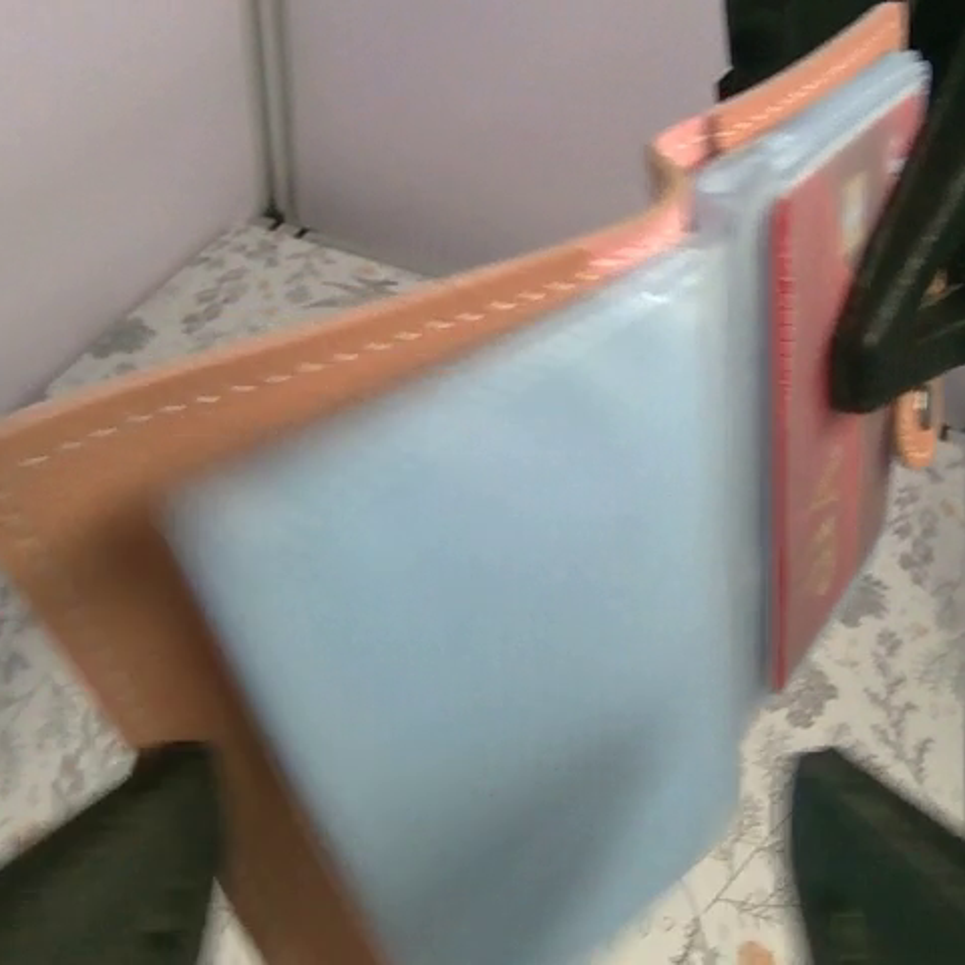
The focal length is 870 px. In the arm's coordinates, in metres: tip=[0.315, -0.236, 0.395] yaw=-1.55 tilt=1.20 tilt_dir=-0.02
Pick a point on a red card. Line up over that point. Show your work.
Red card: at (833, 447)
Going straight down, the gripper lands at: (506, 794)
Gap right in the picture ~ 0.051 m
Gap up in the picture ~ 0.057 m
Picture right, in the arm's axes = (cos(yaw), sin(yaw)) = (cos(-1.55), sin(-1.55)) = (0.021, -1.000)
Picture up, in the arm's axes = (-sin(yaw), cos(yaw)) = (1.000, 0.021)
Move = gap right * picture right + gap up * picture up = 0.051 * (0.021, -1.000) + 0.057 * (1.000, 0.021) = (0.058, -0.050) m
New position = tip + move = (0.315, -0.236) + (0.058, -0.050) = (0.373, -0.286) m
Length of the move = sqrt(0.058**2 + (-0.050)**2) = 0.077 m
Lined up before the move (within 0.02 m)? 0.077 >= 0.02, so no
